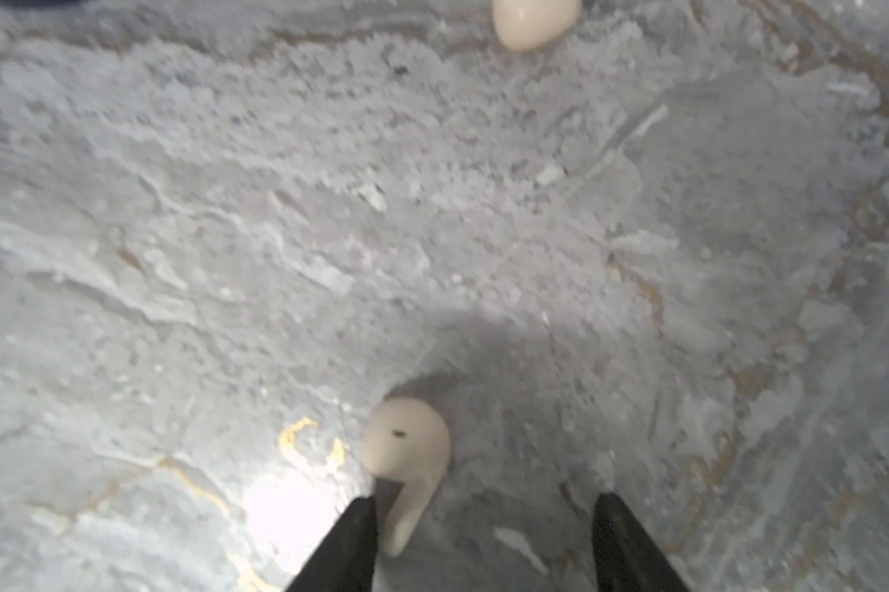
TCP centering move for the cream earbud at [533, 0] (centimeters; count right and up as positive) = 0.8, 9.3
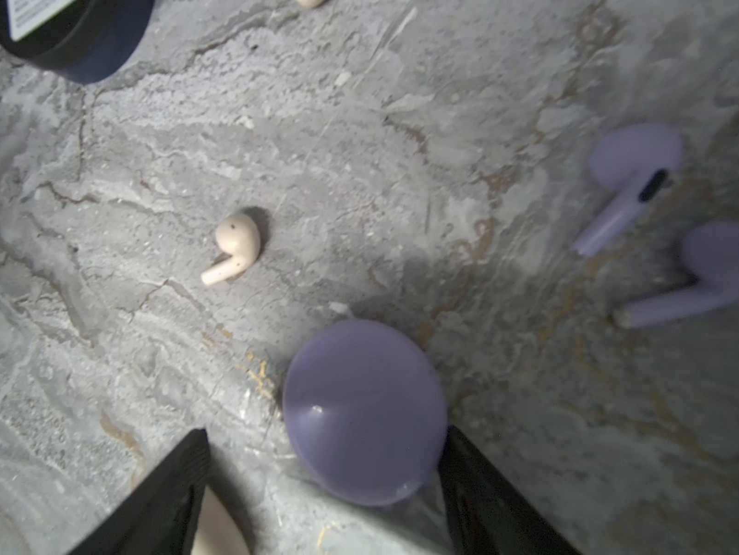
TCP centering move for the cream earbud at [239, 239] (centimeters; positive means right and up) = -3.2, 4.8
